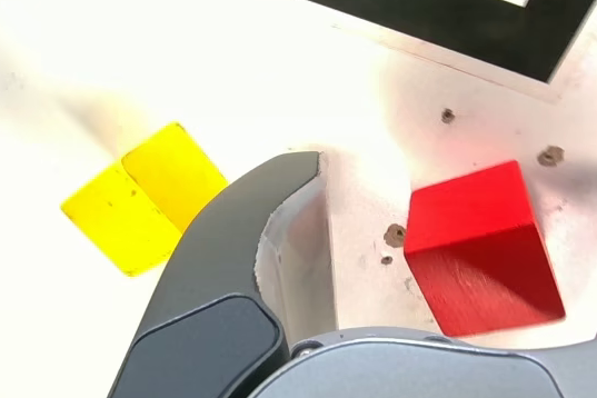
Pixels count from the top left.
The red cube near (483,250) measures 38 mm across.
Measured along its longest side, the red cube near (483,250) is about 54 mm.
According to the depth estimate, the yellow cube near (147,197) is 150 mm from the camera.
